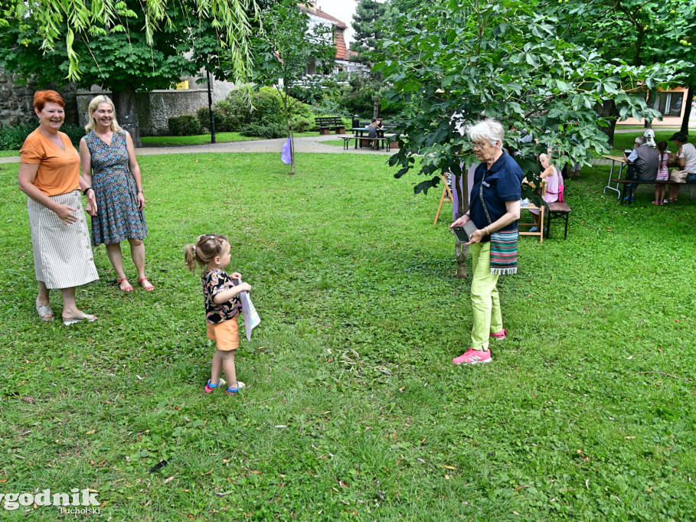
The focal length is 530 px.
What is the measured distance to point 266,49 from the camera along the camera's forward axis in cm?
1219

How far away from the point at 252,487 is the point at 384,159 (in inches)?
557

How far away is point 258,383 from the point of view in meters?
4.24

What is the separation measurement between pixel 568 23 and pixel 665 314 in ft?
15.2

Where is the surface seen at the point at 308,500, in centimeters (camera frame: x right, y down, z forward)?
(-23, 139, 310)

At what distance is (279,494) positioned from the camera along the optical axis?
314 centimetres

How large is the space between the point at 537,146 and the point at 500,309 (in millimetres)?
1785

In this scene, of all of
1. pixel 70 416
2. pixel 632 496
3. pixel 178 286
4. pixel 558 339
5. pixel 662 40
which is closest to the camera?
pixel 632 496

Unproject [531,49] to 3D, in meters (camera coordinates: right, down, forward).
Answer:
(1.79, -2.06, 5.18)

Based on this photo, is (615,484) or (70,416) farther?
(70,416)

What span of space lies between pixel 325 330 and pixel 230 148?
1550 centimetres

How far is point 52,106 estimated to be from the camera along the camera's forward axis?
4421mm

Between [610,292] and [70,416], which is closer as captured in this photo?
[70,416]

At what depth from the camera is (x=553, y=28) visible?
224 inches

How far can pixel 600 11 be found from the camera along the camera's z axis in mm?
9460

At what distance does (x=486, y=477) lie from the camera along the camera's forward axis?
3.25m

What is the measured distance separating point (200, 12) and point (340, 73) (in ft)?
108

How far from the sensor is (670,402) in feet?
13.0

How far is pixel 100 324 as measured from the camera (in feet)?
16.8

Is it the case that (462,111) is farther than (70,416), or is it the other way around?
(462,111)

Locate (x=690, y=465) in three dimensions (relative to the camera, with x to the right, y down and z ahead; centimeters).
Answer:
(215, 128, 332)

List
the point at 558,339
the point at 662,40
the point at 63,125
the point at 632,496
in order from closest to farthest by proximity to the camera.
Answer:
the point at 632,496, the point at 558,339, the point at 662,40, the point at 63,125

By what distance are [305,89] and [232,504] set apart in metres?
12.1
